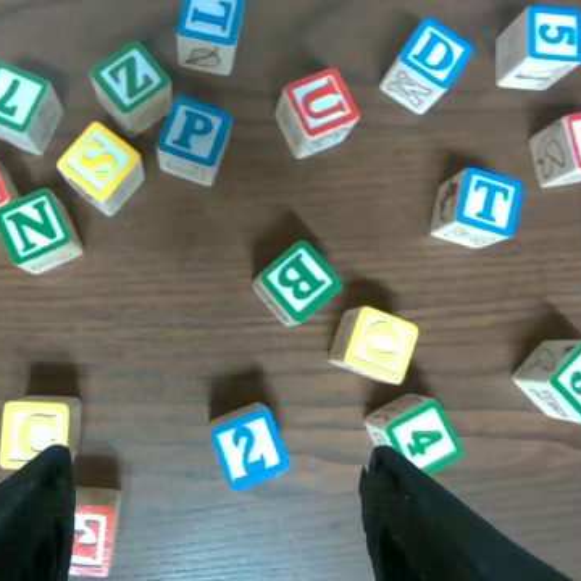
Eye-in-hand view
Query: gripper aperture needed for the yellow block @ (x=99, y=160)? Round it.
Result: That'd be about 3 cm.
